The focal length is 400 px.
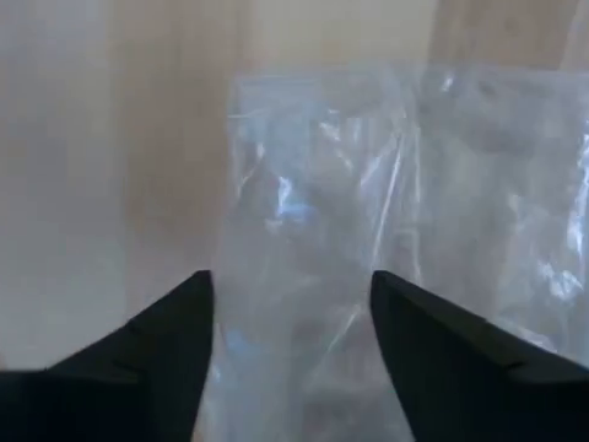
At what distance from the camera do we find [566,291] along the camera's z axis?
159 mm

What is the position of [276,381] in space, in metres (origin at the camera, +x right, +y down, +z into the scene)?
(-0.006, 0.054, 0.134)

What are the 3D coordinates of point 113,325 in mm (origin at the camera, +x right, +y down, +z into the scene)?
(-57, 33, 121)

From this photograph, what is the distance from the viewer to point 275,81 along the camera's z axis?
0.108 metres

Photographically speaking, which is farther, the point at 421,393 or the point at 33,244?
the point at 33,244

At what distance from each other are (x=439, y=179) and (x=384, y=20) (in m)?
0.051

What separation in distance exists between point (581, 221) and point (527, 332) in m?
0.045

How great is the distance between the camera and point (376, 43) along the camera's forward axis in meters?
0.111

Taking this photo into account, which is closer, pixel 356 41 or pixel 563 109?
pixel 356 41

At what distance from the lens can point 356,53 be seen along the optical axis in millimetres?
110

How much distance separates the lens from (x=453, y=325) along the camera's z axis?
0.074 meters

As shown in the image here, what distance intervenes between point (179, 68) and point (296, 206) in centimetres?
4.9

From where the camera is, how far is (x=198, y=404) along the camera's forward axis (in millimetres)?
85

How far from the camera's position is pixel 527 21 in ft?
0.390

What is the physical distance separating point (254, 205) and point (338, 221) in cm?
2.6

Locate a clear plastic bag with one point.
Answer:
(423, 233)

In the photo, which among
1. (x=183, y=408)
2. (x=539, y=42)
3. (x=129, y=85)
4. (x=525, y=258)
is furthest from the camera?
(x=525, y=258)

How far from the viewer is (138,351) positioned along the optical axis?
5.9cm
